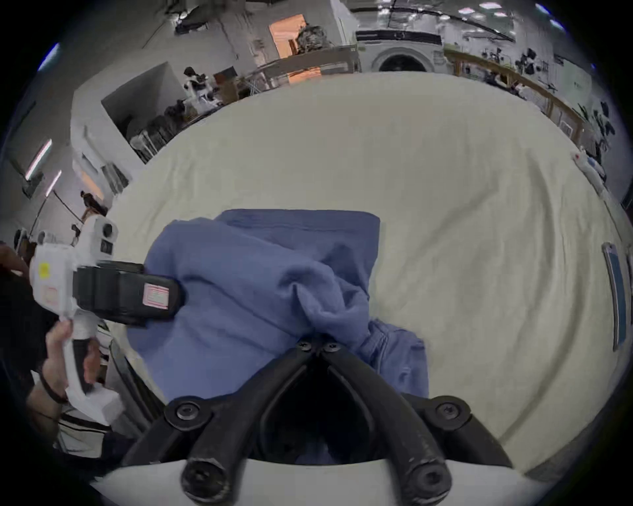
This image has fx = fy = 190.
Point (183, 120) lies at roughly 2.88 m from the camera.
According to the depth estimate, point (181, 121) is 2.84 m from the camera.
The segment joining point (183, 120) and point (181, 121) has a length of 0.06 m.
